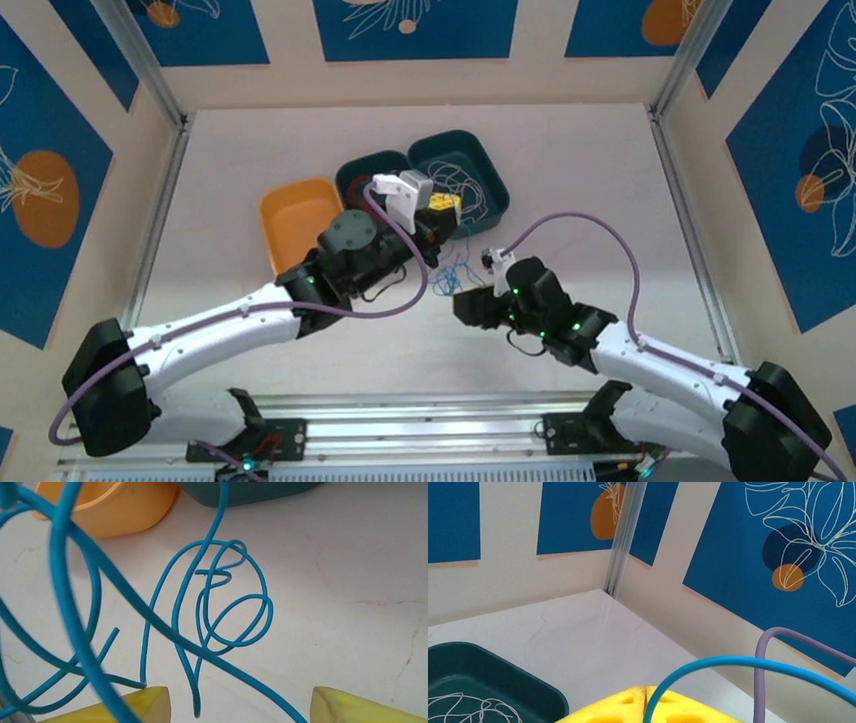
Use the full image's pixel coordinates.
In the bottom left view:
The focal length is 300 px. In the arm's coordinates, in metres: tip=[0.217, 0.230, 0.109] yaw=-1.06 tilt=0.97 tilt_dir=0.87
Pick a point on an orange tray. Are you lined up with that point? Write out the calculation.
Orange tray: at (111, 500)
Spot straight below the gripper: (240, 702)
Error right in the image ≈ -0.142 m
Error up in the image ≈ 0.168 m
Image right, in the arm's axes = (cos(yaw), sin(yaw)) = (cos(-1.06), sin(-1.06)) = (0.489, -0.872)
Image up, in the arm's axes = (-sin(yaw), cos(yaw)) = (0.872, 0.489)
Move = error right × image right + error up × image up = -0.142 × (0.489, -0.872) + 0.168 × (0.872, 0.489) = (0.077, 0.206) m
Target = tip + move = (0.217, 0.230) + (0.077, 0.206) = (0.294, 0.436) m
Distance to move = √(0.077² + 0.206²) = 0.220 m
Lined up (within 0.02 m)? 0.220 ≥ 0.02, so no
